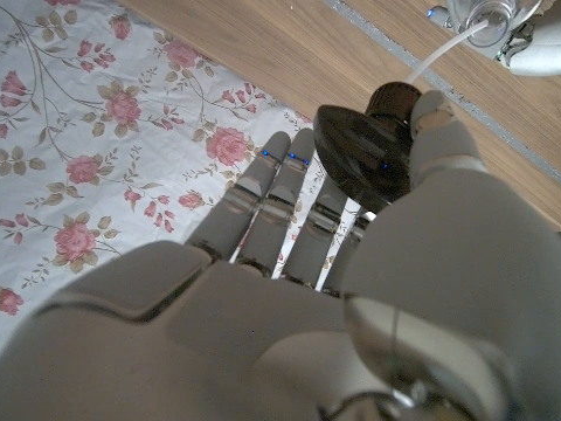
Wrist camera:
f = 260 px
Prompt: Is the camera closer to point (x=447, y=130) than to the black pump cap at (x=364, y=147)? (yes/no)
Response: Yes

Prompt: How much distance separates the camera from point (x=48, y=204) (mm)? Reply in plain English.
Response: Along the camera's viewing axis, point (x=48, y=204) is 501 mm out.

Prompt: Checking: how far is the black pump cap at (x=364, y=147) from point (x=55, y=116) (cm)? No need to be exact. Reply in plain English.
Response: Taking depth into account, the black pump cap at (x=364, y=147) and point (x=55, y=116) are 61 cm apart.

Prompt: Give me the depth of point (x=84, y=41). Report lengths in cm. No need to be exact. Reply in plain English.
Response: The camera sees point (x=84, y=41) at a depth of 54 cm.

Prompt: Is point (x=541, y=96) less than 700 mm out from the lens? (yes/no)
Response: Yes

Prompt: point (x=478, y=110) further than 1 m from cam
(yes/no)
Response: No

